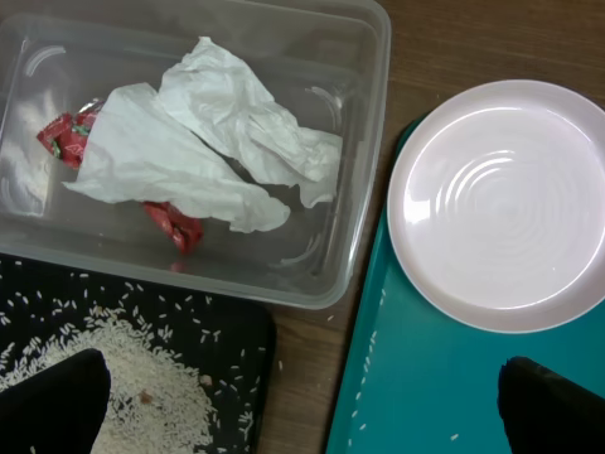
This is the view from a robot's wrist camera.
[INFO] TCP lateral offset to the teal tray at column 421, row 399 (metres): 0.09 right
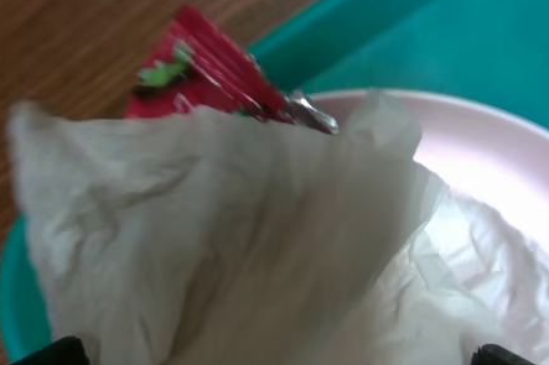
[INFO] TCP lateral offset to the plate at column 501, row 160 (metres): 0.06 right
